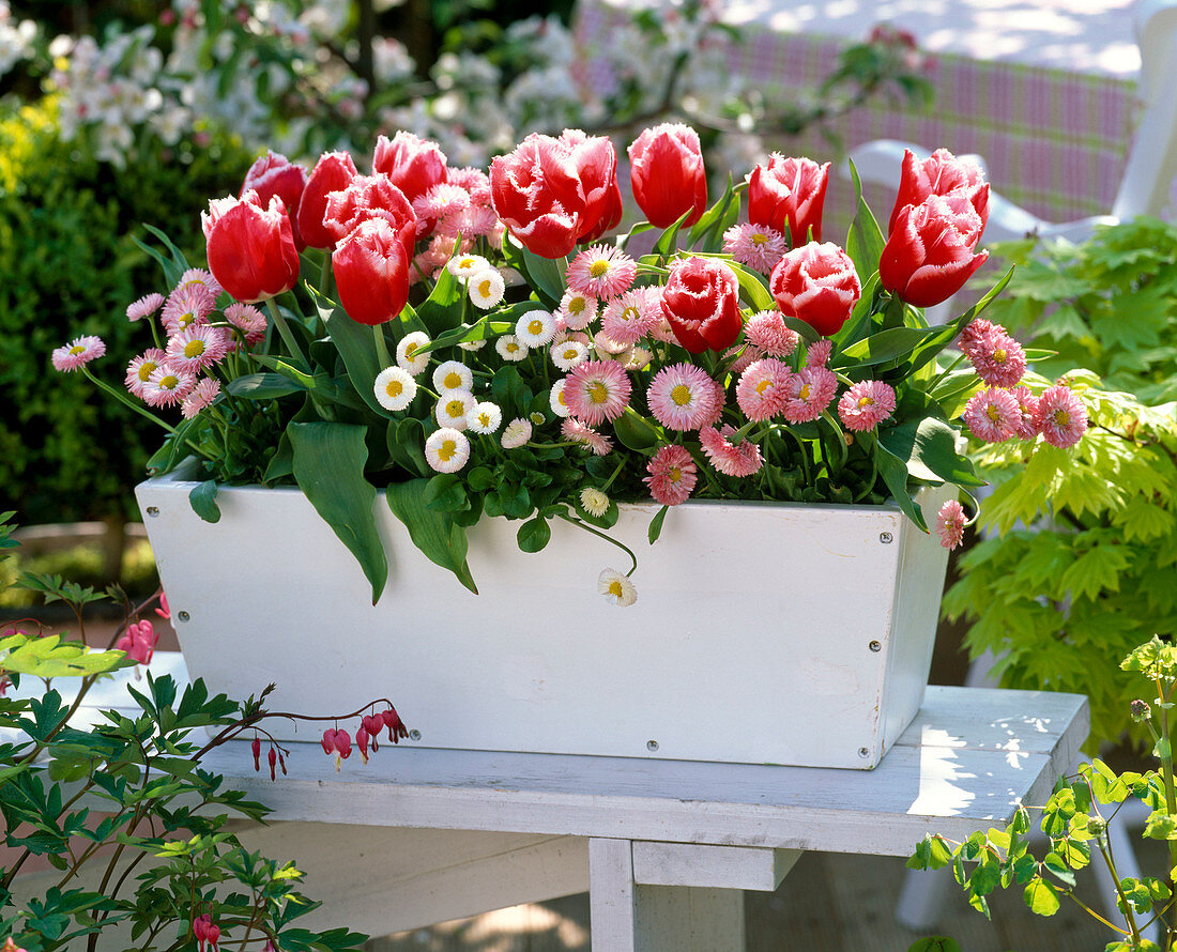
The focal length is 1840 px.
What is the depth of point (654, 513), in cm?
133.6
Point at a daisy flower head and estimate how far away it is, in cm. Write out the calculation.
Position in the image: (597, 390)
Edges: (567, 403), (628, 378)
Size in the image = sqrt((628 - 567)^2 + (403 - 378)^2) = 66 px
Real size: about 4.7 cm
Depth = focal length * real size / size in the image = 1840 * 4.7 / 66 = 131.0 cm
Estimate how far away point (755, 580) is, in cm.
133.8
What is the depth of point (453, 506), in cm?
133.4
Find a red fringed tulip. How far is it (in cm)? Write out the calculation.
Position in the image: (932, 249)
Edges: (899, 296), (967, 195)
Size in the image = sqrt((967 - 899)^2 + (296 - 195)^2) = 122 px
Real size: about 8.5 cm
Depth = focal length * real size / size in the image = 1840 * 8.5 / 122 = 128.2 cm
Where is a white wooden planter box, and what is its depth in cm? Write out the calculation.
Position in the image: (561, 645)
Edges: (172, 603), (931, 645)
Size in the image = sqrt((931 - 172)^2 + (645 - 603)^2) = 760 px
Real size: about 57.4 cm
Depth = focal length * real size / size in the image = 1840 * 57.4 / 760 = 139.0 cm
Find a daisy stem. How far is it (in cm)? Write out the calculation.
Position in the image: (602, 537)
Edges: (558, 512), (637, 563)
Size in the image = sqrt((637 - 558)^2 + (563 - 512)^2) = 94 px
Real size: about 6.8 cm
Depth = focal length * real size / size in the image = 1840 * 6.8 / 94 = 133.1 cm
